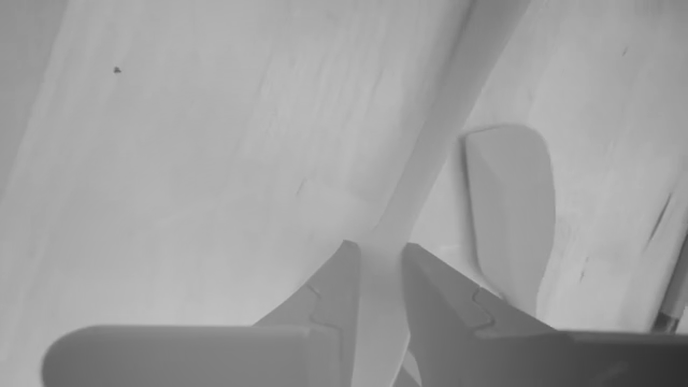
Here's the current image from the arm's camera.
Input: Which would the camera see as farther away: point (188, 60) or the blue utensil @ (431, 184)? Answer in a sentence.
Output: My answer is the blue utensil @ (431, 184).
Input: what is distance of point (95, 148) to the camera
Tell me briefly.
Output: 3.0 inches.
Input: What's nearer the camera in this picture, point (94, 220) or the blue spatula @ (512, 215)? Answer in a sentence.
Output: It looks like point (94, 220) is nearer.
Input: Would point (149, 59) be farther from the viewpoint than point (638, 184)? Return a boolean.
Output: False
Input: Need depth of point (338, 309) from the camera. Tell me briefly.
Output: Roughly 2.6 inches from the viewpoint.
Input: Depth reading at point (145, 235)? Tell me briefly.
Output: 3.3 inches.
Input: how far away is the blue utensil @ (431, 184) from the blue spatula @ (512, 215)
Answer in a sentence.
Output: My estimate is 1.5 inches.
